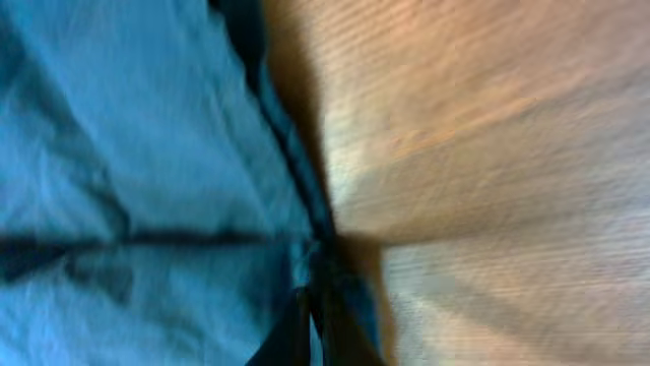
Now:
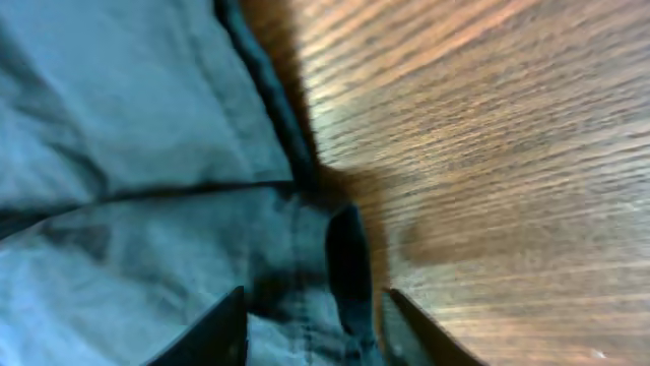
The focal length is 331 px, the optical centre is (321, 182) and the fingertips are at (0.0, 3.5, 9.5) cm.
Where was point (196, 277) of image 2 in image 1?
[215, 323]
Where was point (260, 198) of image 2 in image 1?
[278, 254]
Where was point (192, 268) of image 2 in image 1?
[211, 315]
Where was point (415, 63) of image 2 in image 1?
[431, 140]
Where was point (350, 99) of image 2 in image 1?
[367, 171]
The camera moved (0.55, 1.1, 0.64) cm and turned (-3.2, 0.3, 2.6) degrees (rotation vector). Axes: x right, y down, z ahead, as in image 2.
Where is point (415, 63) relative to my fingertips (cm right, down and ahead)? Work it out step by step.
Match in image 1: (431, 140)
Lens distortion: small
With the camera's turn undone = (431, 140) rotated by (3.2, -0.3, -2.6) degrees = (428, 116)
Disparity in y = 116 − 63 = 53 px
Pixels from centre = 116 − 182 = -66 px
Depth = (focal length × move down − pixels from centre × move ahead) ÷ disparity = (331 × 1.1 − (-66) × 0.64) ÷ 53 = (364.1 − (-42.24)) ÷ 53 = 406.34 ÷ 53 = 7.7 cm
Right of the camera = (x − centre x) × depth ÷ focal length = (415 − 321) × 7.7 ÷ 331 = 2.2 cm
Down from the camera = (y − centre y) × depth ÷ focal length = (63 − 182) × 7.7 ÷ 331 = -2.8 cm
Offset = (right, down, depth) − fingertips = (2.2, -2.8, 7.7) − (0.0, 3.5, 9.5) = (2.2, -6.3, -1.8) cm
Is that point where the fingertips would close? no
